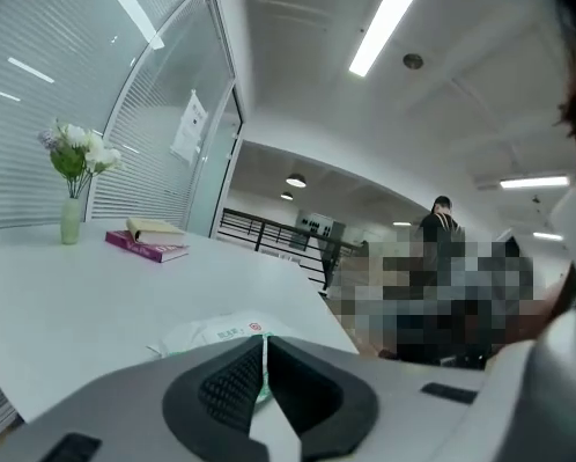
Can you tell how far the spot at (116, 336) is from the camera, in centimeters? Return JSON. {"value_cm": 13.2}
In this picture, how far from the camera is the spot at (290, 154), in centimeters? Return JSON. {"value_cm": 290.2}
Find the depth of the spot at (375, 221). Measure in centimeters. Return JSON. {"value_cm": 432.9}
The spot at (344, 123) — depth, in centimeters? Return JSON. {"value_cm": 283.8}
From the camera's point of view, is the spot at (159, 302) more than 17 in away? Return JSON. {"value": false}
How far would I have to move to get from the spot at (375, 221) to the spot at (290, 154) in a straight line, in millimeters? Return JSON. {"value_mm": 2791}
